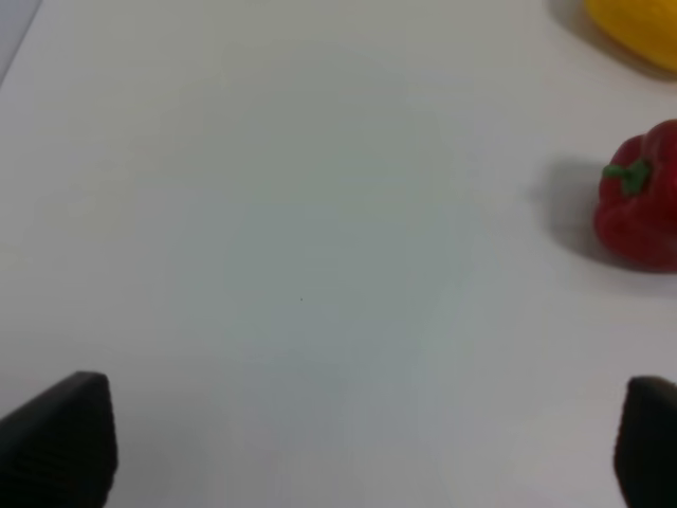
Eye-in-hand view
### Please report the left/right offset of the pepper @ (643, 206) from the gripper. In millimetres, please. Positive means right.
+160

### Along the tool's pointing axis, how far past the tip is the mango @ (635, 26) in millimetres?
356

### Which way is the mango @ (635, 26), left or right of the gripper jaws?
right

### Estimate how far from the lens the pepper @ (643, 206) is. In millimetres, please.
350

### In the gripper's frame of reference, is the mango @ (635, 26) up or down from the jaws' axis, and how much in millimetres? Count down as positive.
-48

